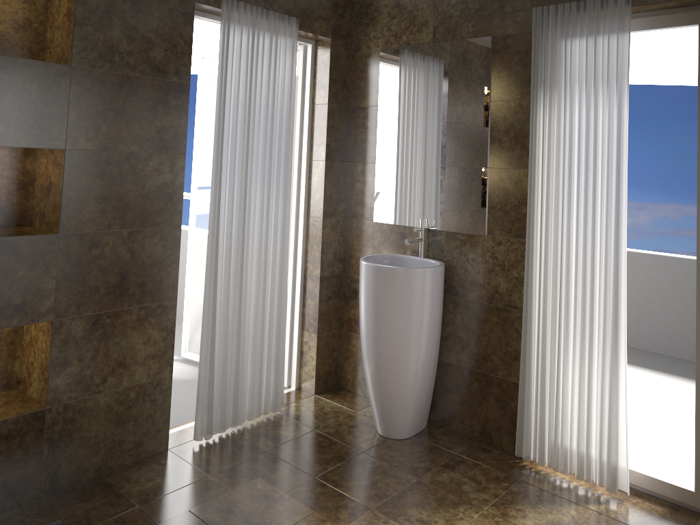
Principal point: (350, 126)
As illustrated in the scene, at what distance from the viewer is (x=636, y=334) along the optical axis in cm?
498

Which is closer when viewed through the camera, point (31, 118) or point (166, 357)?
point (31, 118)

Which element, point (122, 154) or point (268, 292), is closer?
point (122, 154)

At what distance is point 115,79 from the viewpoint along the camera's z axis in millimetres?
2675

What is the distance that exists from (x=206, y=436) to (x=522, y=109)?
7.51 feet

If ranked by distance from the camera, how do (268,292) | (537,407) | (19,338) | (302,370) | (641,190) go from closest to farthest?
(19,338), (537,407), (268,292), (302,370), (641,190)

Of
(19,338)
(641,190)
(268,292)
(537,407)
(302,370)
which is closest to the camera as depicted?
(19,338)

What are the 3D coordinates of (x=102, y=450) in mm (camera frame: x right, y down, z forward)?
(-1097, 1435, 2615)

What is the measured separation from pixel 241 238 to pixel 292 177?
752 millimetres

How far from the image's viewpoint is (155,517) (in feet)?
7.61

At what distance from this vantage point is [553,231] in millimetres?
2855

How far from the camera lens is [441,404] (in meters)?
3.25

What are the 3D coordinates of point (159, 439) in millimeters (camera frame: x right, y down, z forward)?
(-910, 1494, 2824)

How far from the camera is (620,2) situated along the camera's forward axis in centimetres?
274

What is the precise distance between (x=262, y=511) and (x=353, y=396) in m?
1.47

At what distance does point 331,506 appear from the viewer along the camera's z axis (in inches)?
96.2

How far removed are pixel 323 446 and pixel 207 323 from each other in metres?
0.85

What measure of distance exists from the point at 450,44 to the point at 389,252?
1.28m

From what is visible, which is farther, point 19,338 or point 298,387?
point 298,387

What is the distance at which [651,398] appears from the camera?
3.85m

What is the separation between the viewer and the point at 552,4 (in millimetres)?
2992

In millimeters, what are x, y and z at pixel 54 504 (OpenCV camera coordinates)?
(-1188, 1520, 2374)

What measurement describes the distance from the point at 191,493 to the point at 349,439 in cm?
87
